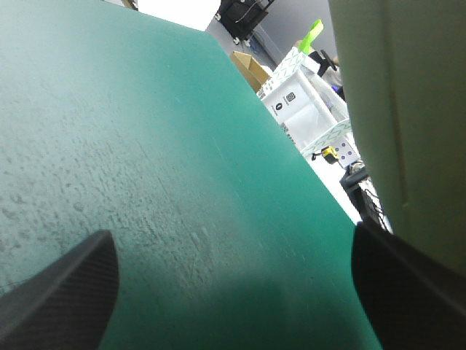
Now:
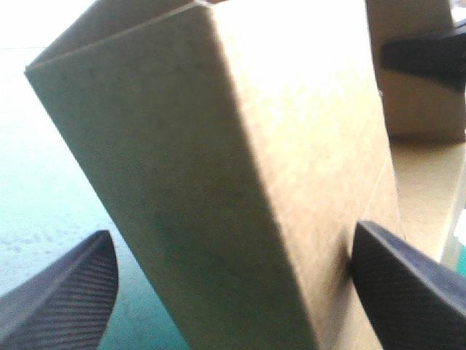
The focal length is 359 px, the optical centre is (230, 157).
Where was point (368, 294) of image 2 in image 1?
on the gripper
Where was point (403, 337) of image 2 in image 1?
on the gripper
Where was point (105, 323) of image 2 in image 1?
on the gripper
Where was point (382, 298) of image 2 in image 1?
on the gripper
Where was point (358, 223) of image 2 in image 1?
moved
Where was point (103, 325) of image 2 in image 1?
on the gripper
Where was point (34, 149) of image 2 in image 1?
out of view
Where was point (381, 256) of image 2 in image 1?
on the gripper
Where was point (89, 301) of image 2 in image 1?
on the gripper
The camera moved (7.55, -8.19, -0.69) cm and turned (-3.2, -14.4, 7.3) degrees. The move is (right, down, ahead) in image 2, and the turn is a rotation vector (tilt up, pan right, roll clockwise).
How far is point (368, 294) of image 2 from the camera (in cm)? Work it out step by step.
In image 1: it moves with the camera, so can't triangulate
Depth ≈ 10.8 cm
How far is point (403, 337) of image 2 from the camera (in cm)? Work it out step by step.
In image 1: it moves with the camera, so can't triangulate
Depth ≈ 9.0 cm
